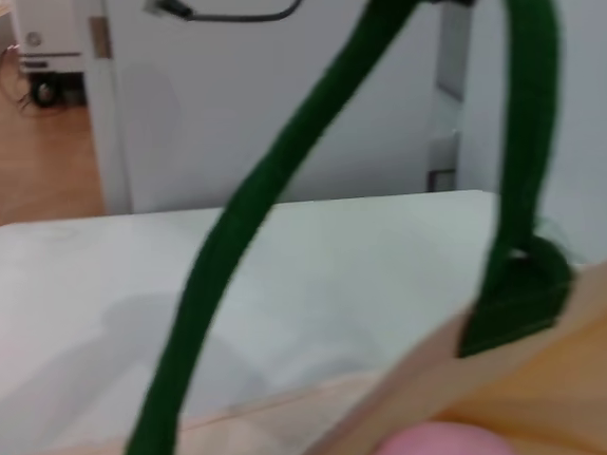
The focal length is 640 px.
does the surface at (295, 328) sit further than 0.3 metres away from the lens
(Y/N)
Y
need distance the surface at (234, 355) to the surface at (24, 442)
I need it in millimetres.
Around 154 millimetres
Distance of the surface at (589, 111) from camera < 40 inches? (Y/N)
Y
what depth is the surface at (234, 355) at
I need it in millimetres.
Around 487 millimetres
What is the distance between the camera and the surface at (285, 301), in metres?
Around 0.557 metres
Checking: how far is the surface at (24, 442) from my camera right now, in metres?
Around 0.396 metres
